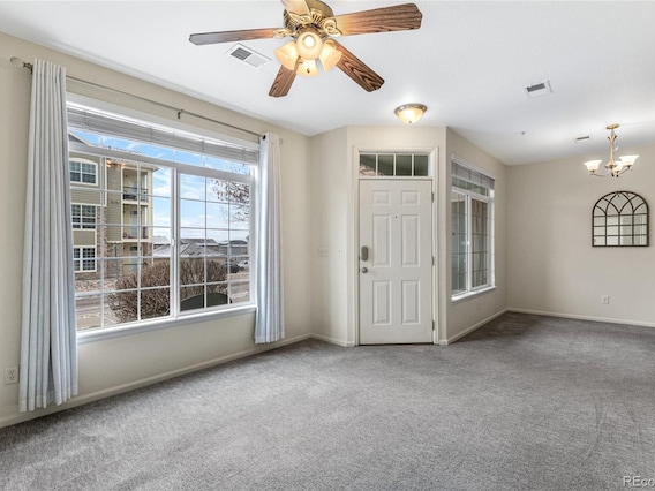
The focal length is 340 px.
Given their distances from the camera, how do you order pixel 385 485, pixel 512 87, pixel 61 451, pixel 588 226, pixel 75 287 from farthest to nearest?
pixel 588 226 > pixel 512 87 > pixel 75 287 > pixel 61 451 > pixel 385 485

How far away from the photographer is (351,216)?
4.21 m

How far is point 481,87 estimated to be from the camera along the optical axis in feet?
10.3

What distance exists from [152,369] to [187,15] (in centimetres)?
281

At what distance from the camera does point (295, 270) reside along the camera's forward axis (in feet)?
14.4

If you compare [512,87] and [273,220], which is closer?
[512,87]

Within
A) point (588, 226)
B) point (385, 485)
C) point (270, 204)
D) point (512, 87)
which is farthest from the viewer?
point (588, 226)

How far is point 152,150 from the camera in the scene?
10.4 feet

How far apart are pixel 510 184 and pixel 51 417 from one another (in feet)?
22.8

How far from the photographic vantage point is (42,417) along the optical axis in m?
2.46

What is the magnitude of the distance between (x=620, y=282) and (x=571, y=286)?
64 cm

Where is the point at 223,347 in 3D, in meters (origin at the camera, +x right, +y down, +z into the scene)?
(-1.10, 1.07, 3.63)

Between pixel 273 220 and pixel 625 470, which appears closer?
pixel 625 470

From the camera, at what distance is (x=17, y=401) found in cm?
240

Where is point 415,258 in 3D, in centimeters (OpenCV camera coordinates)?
(109, 16, 425)

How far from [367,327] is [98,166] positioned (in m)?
3.22

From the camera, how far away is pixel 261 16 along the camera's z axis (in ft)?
7.32

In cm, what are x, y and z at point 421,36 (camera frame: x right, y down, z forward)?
(66, -146, 240)

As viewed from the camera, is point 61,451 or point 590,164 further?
point 590,164

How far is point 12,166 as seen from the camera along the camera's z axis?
7.80ft

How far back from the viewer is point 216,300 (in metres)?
3.71

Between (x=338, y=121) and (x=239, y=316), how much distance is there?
2.51 m

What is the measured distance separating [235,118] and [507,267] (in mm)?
5347
